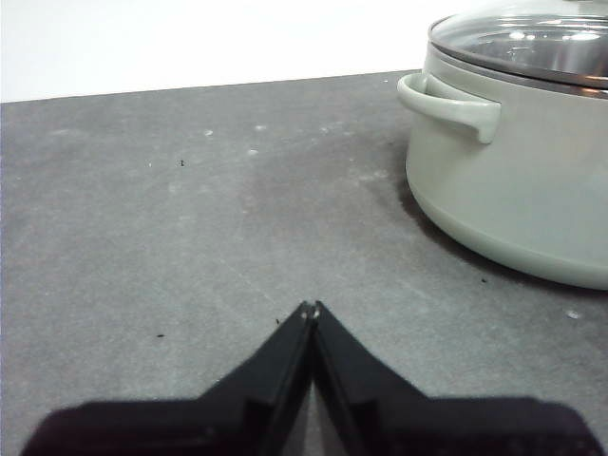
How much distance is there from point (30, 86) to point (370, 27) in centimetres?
53.4

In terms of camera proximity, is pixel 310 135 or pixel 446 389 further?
pixel 310 135

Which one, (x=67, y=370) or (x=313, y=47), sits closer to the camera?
(x=67, y=370)

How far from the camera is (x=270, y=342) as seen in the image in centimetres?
10.2

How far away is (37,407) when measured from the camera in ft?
0.741

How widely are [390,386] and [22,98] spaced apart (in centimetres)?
75.4

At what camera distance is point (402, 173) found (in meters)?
0.435

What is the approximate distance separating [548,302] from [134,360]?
10.23 inches

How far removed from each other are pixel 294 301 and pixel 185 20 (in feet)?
1.765

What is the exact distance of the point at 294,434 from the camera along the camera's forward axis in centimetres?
9.8

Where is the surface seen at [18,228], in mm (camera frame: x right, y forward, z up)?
(-246, 364, 0)

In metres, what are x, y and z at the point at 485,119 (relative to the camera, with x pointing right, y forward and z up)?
(0.100, 0.247, 0.062)

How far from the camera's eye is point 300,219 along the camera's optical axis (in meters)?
0.369

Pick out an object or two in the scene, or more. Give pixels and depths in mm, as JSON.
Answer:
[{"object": "pot handle", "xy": [450, 103], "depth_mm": 246}]

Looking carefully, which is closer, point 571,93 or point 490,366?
point 571,93

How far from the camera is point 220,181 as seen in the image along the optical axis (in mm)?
429

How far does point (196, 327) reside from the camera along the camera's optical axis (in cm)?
27.0

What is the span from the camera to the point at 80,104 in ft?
2.063
